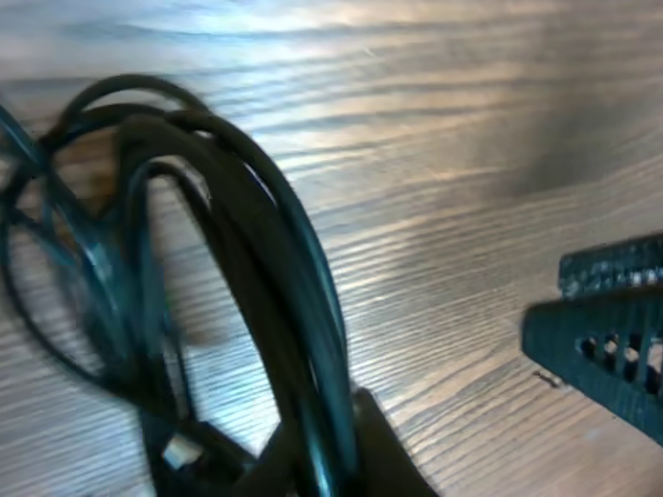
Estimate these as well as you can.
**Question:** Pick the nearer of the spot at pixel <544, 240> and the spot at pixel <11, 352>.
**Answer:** the spot at pixel <11, 352>

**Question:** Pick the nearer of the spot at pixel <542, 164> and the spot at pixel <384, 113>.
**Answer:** the spot at pixel <384, 113>

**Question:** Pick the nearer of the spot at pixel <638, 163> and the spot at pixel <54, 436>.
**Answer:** the spot at pixel <54, 436>

